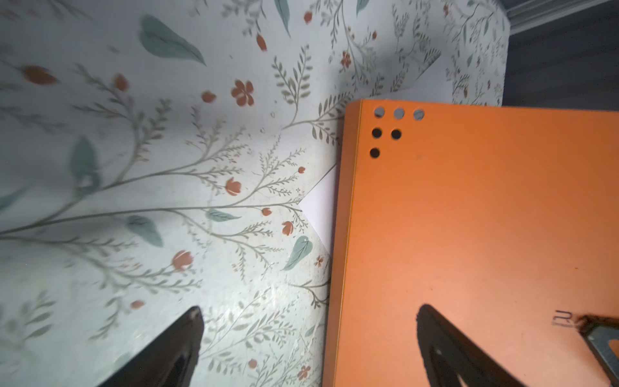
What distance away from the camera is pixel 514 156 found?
16.8cm

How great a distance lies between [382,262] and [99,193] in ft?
0.62

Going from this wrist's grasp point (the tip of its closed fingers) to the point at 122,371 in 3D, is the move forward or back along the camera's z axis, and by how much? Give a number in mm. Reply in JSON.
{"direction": "back", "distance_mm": 33}

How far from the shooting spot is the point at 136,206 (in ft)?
0.39

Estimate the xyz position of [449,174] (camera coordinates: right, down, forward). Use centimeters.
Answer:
(11.0, -1.4, 17.2)

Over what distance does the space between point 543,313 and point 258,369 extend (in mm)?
245

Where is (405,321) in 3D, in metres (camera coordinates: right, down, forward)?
(0.083, 0.104, 0.189)

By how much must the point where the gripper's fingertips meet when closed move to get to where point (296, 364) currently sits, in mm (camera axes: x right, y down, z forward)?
(-11, 96, 105)

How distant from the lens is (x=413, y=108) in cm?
16.5

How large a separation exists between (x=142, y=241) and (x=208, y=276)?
0.04 metres

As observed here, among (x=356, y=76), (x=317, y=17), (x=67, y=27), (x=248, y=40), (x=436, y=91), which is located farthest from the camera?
(x=436, y=91)

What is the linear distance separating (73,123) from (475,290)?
28.6cm

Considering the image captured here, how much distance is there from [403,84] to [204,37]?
0.720 feet

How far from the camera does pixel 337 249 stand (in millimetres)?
191

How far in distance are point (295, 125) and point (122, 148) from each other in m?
0.11

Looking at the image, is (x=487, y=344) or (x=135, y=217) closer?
(x=135, y=217)

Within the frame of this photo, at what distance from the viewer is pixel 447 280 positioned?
184 millimetres

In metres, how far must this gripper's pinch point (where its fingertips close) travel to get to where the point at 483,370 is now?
0.06

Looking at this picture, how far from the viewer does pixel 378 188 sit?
0.570 feet

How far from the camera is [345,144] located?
0.18m

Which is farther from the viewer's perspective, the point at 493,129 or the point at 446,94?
the point at 446,94

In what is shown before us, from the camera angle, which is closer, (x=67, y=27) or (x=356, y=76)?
(x=67, y=27)

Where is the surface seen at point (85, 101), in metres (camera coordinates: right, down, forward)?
(-0.108, -0.042, 0.104)

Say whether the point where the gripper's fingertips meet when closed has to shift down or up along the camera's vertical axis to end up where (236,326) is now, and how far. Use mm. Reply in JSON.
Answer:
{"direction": "down", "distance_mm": 41}

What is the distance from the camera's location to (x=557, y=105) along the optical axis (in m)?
0.47

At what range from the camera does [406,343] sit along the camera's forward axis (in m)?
0.19

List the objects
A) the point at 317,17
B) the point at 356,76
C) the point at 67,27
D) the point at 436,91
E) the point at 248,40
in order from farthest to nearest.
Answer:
the point at 436,91, the point at 356,76, the point at 317,17, the point at 248,40, the point at 67,27
